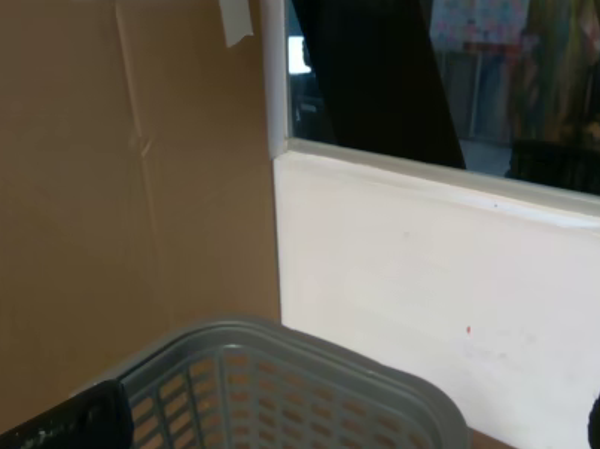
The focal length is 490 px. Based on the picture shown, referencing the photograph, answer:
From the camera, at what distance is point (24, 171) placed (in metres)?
0.507

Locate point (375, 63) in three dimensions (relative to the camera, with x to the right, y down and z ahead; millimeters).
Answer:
(108, -226, 675)

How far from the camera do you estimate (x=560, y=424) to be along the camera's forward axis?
606mm

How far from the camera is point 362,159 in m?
0.726

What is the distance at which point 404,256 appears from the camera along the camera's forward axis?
2.269 ft

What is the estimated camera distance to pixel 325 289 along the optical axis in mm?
810

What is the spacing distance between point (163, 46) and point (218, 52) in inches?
3.30

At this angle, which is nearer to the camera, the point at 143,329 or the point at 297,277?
the point at 143,329

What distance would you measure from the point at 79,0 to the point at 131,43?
0.212 feet

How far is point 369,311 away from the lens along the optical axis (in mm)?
762

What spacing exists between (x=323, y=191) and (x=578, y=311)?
1.293ft

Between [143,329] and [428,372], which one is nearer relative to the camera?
[143,329]

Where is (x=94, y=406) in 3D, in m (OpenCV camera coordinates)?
(-0.038, 0.034, 0.093)

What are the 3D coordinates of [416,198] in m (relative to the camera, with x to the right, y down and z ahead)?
(0.160, -0.036, 0.651)

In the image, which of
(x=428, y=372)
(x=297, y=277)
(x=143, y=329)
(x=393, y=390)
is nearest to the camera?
(x=393, y=390)

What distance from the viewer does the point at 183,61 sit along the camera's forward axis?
616mm

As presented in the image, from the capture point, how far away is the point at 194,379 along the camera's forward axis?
0.503 meters

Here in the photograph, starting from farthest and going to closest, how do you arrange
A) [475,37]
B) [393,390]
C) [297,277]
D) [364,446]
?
[297,277], [475,37], [364,446], [393,390]

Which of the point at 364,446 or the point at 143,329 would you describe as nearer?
the point at 364,446

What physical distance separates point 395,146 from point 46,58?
43.1cm

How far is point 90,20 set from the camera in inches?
20.52

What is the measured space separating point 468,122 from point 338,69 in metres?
0.214

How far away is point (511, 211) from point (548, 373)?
0.225 metres
